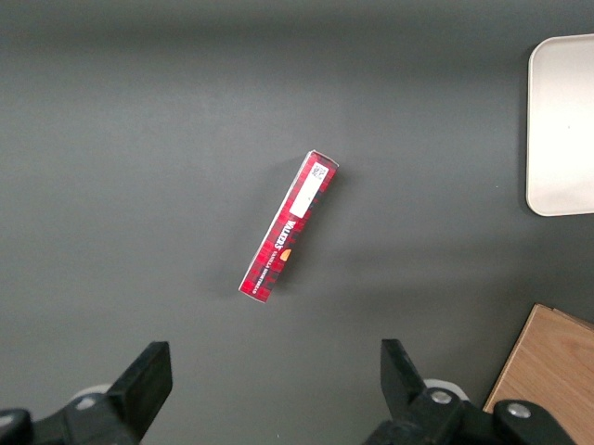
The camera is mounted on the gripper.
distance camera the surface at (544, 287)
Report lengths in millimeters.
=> Approx. 579 millimeters
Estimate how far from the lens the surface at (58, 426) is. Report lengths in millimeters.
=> Approx. 92 millimeters
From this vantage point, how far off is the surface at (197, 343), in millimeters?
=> Approx. 586 millimeters
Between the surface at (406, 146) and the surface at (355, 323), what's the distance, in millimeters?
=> Approx. 291 millimeters
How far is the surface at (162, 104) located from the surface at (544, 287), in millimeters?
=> Approx. 663 millimeters
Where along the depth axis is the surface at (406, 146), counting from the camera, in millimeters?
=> Approx. 543 millimeters
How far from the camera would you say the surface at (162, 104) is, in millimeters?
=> Approx. 531 millimeters
